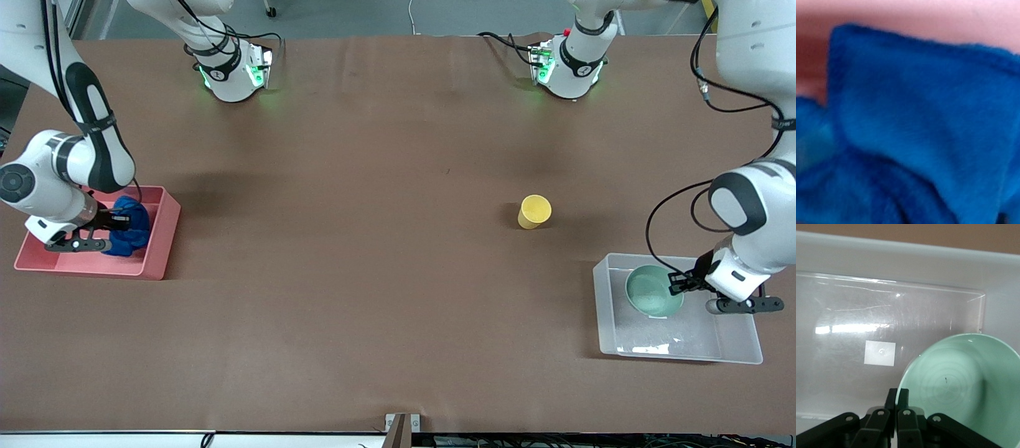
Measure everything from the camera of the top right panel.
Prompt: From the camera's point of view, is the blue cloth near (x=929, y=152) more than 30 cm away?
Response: No

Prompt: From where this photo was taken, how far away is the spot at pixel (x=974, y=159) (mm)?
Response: 131 mm

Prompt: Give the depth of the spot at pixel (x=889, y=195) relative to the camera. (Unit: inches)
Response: 5.1 in

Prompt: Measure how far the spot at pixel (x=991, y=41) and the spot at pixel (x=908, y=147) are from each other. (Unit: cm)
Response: 6.8 cm

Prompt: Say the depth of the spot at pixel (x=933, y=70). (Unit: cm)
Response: 13.9 cm

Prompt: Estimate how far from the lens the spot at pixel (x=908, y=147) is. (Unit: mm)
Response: 135 mm

